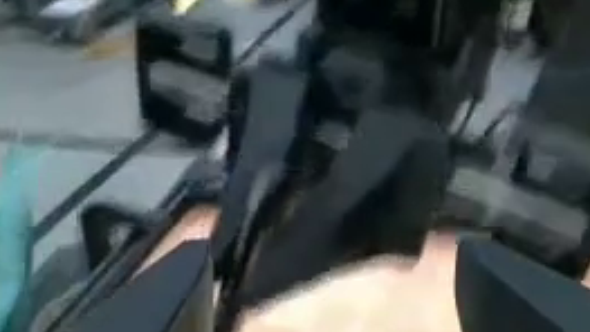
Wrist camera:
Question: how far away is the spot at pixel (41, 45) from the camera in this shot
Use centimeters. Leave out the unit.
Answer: 408.7

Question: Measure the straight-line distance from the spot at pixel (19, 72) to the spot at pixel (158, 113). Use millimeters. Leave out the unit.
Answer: 3670

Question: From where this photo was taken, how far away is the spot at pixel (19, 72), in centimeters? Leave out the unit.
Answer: 367.3

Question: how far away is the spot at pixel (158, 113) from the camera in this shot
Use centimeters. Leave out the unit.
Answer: 30.0

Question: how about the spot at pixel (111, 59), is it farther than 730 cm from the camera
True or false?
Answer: False.

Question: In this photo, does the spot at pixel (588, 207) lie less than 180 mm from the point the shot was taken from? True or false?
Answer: False.

